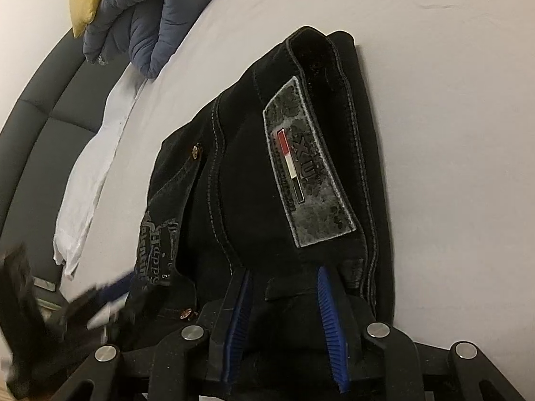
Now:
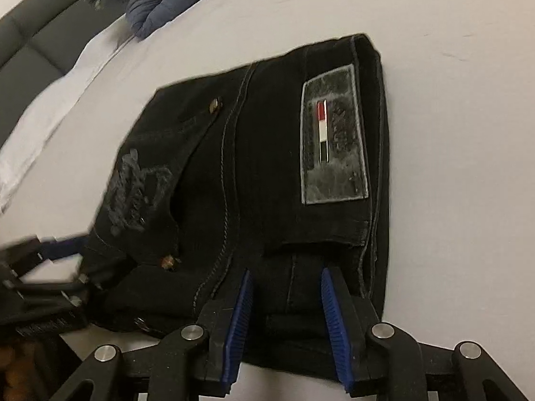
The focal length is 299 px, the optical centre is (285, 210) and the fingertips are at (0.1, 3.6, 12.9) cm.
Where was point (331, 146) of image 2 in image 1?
[303, 182]
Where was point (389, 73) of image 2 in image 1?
[365, 49]
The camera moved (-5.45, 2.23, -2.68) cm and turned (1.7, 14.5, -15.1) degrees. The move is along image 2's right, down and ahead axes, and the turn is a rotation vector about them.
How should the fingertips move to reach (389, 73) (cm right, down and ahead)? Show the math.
Same point in image 1: (365, 49)
Lens distortion: significant, but it mostly cancels in the depth
Without the rotation = (365, 49) rotated by (-1.7, -14.5, 15.1) degrees = (323, 83)
Shift in x = 323 - 389 = -66 px
Pixels from centre = 323 - 285 = 38 px
Depth = (focal length * move right - pixels from centre * move ahead) / shift = (299 * (-5.45) - 38 * (-2.68)) / (-66) = (-1629.55 - (-101.84)) / (-66) = -1527.71 / (-66) = 23.1 cm
Right of the camera ~ 9.2 cm
Down from the camera ~ -12.0 cm
Offset = (right, down, depth) - fingertips = (9.2, -12.0, 23.1) - (0.1, 3.6, 12.9) = (9.1, -15.6, 10.2) cm
If I closed now, would that point be between the fingertips? no
